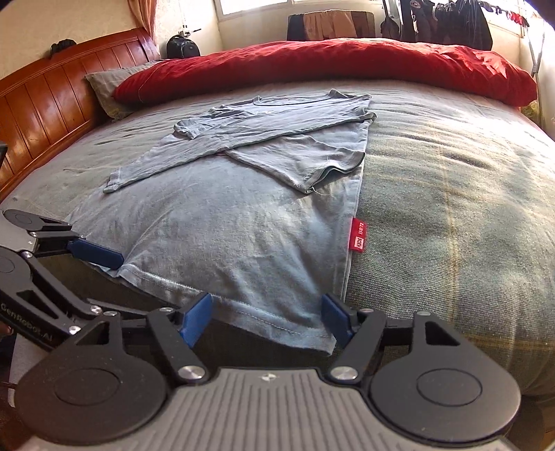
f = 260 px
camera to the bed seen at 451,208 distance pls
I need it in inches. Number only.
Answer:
7.4
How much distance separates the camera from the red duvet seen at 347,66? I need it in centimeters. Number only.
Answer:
65.5
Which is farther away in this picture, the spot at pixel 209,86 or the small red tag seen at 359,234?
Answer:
spot at pixel 209,86
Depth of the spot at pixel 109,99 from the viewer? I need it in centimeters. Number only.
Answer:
103.8
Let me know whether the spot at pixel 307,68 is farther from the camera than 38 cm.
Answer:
Yes
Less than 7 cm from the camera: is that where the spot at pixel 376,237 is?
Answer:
No
